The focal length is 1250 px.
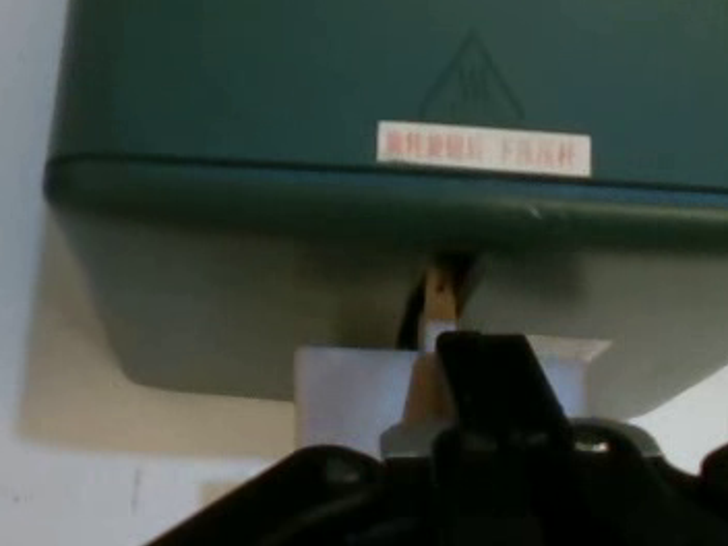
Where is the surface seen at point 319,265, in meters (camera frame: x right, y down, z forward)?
(-0.007, -0.001, 0.194)

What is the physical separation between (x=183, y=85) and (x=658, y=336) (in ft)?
0.334

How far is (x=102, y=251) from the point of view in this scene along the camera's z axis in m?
0.197

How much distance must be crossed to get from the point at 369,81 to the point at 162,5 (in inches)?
1.31

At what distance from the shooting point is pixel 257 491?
13.2cm

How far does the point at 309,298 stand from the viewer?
0.218m

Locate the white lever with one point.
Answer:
(360, 387)

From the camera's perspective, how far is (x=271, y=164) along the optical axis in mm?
178

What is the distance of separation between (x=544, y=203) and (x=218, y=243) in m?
0.048

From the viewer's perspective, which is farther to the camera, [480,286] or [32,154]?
[32,154]

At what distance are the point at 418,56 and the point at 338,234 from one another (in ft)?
0.094

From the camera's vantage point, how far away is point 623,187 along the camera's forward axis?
179mm

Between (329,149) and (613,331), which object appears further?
(613,331)

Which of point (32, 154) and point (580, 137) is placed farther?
point (32, 154)

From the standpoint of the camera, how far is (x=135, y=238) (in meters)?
0.188

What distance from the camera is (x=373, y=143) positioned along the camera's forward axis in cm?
17.8

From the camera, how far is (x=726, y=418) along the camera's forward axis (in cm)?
35.0

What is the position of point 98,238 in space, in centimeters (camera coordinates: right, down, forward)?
(-4.1, -0.5, 19.0)
